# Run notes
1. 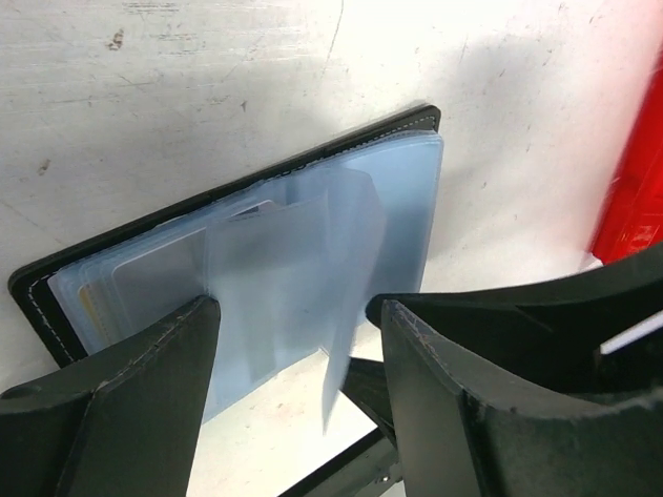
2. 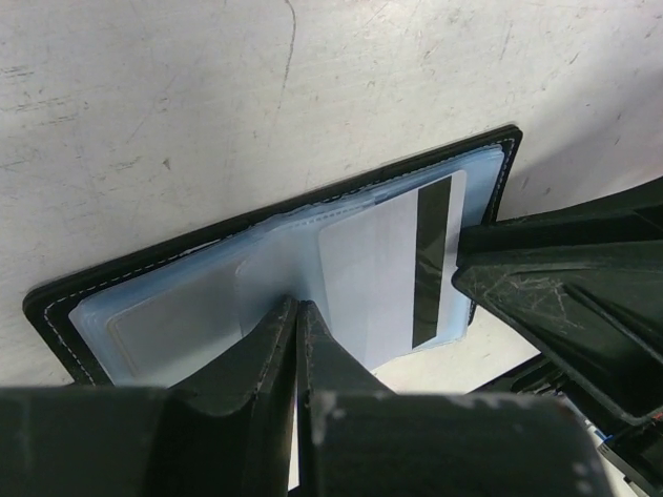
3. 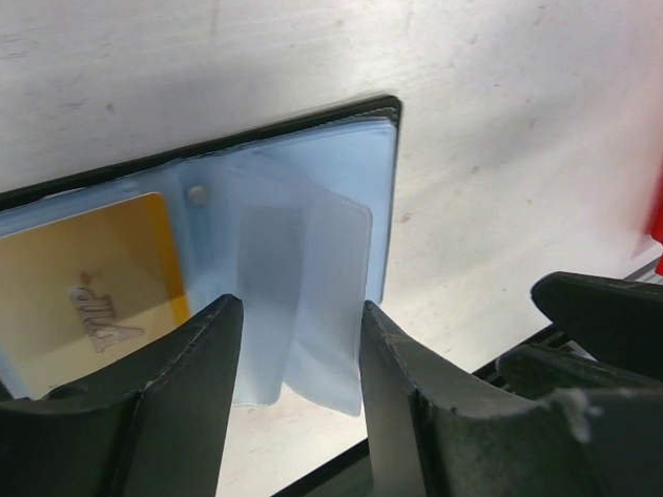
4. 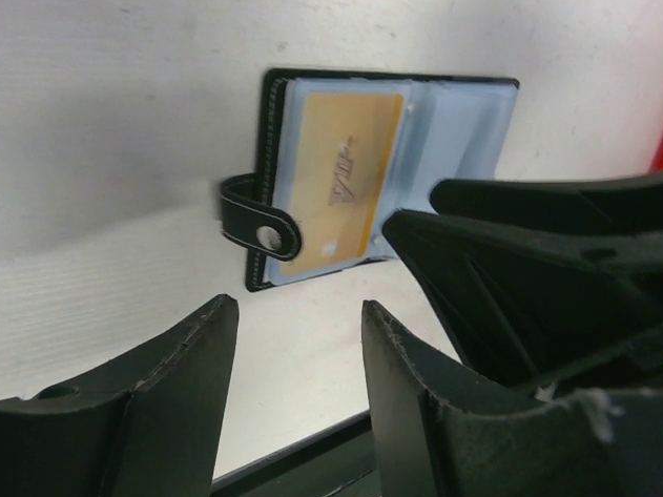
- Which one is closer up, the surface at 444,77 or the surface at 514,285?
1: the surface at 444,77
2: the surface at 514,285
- 2
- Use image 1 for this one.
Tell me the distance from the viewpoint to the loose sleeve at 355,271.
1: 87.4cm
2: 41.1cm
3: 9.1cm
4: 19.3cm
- 4
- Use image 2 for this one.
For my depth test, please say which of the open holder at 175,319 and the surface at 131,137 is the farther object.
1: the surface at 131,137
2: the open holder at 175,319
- 2
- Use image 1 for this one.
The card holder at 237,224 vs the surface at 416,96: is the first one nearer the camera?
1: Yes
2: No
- 1
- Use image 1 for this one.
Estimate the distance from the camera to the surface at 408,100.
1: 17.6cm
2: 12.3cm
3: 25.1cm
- 1
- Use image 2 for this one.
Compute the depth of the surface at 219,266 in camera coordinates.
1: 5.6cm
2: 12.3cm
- 2
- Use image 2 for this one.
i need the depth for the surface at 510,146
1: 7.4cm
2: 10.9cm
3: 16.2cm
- 3
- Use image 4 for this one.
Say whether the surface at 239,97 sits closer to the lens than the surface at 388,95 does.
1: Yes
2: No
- 1
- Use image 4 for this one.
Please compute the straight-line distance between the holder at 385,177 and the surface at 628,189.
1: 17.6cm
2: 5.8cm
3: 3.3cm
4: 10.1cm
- 4
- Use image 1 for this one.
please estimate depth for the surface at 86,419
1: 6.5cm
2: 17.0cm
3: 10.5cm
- 1
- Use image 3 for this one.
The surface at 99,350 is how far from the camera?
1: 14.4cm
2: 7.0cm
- 1
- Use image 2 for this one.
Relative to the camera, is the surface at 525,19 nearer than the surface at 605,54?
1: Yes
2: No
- 1
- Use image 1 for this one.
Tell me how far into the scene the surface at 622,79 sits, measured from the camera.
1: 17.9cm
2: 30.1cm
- 2
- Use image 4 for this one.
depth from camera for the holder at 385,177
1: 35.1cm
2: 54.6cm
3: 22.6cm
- 3
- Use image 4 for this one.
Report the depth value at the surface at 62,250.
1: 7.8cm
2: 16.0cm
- 2
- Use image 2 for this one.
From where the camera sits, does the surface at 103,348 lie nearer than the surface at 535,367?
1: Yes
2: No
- 1
